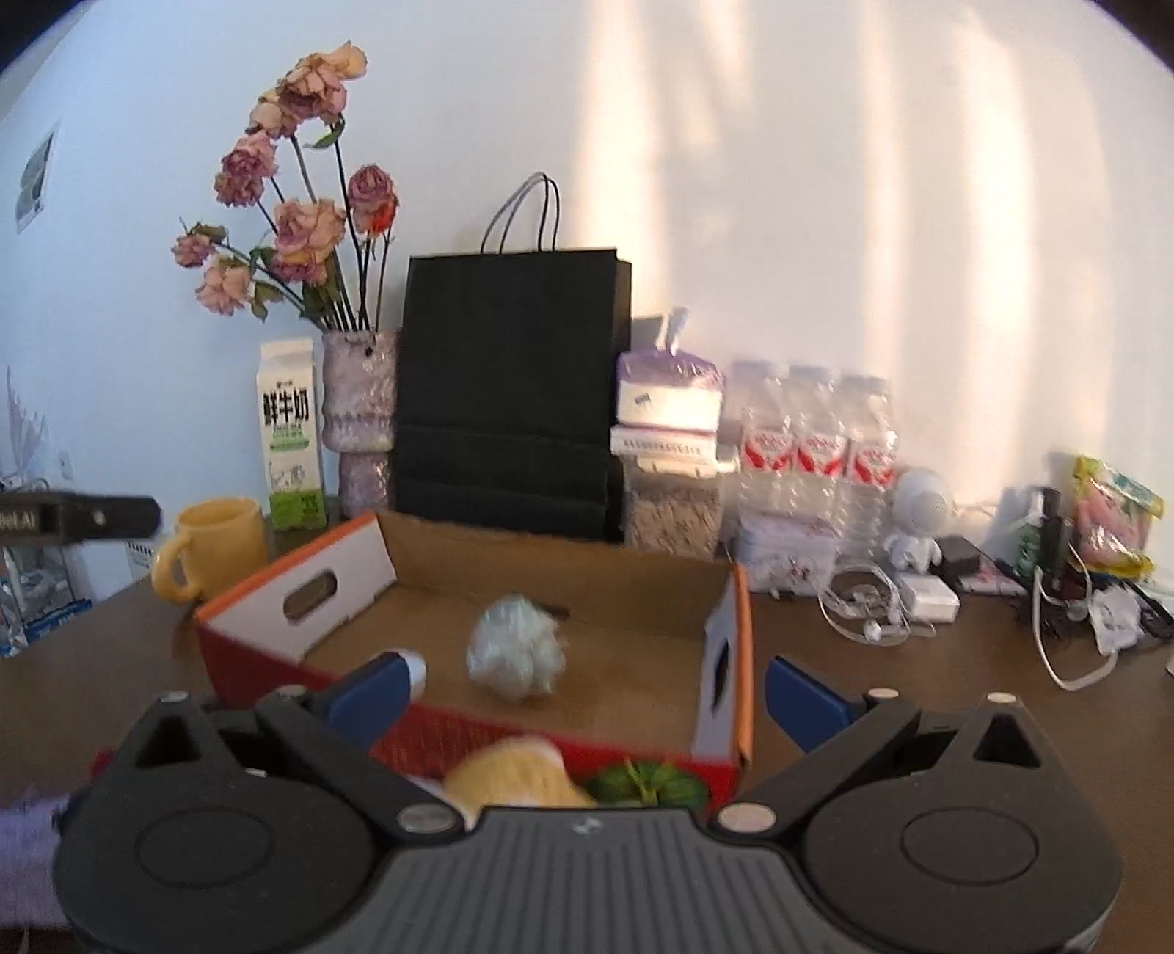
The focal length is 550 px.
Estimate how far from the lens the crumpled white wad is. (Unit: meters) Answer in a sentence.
Relative to the camera, the crumpled white wad sits at a depth of 0.337 metres.
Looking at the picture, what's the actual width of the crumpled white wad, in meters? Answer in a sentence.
The breadth of the crumpled white wad is about 0.065 metres.
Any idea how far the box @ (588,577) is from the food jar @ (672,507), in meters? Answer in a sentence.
The distance separating the box and the food jar is roughly 0.149 metres.
